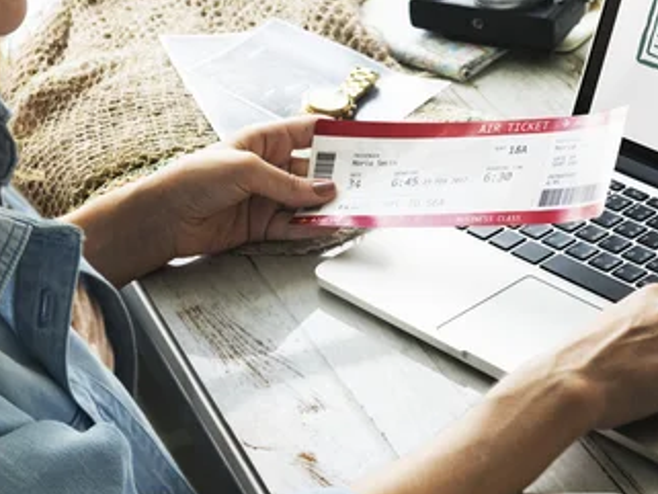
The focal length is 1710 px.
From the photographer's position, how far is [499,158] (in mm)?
1328

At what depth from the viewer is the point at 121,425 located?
1.11 meters

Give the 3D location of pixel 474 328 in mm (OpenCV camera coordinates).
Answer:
(103, 58, 1212)

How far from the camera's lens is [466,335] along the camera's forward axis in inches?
47.5

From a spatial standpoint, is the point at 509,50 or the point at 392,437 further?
the point at 509,50

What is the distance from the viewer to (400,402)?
1.17 meters

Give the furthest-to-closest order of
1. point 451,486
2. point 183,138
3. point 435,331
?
point 183,138
point 435,331
point 451,486

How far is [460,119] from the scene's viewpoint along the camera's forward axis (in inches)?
57.6

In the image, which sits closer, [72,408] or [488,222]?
[72,408]

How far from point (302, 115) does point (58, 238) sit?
1.32 ft

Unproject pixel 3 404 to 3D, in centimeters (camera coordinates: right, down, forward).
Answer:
(-17, 8, 93)

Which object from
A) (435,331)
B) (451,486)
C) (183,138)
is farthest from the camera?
(183,138)

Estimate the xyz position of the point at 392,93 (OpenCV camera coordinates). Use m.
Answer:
(0.06, -0.13, 1.50)

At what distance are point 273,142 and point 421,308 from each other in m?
0.23

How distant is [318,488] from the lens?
1036 millimetres

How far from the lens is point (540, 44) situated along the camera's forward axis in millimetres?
1539

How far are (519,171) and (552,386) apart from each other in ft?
0.90

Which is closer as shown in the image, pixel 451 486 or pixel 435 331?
pixel 451 486

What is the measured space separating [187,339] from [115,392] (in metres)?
0.15

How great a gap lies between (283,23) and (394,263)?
14.9 inches

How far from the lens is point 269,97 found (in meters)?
1.50

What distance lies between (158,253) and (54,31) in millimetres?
377

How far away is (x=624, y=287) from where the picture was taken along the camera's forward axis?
1231 mm
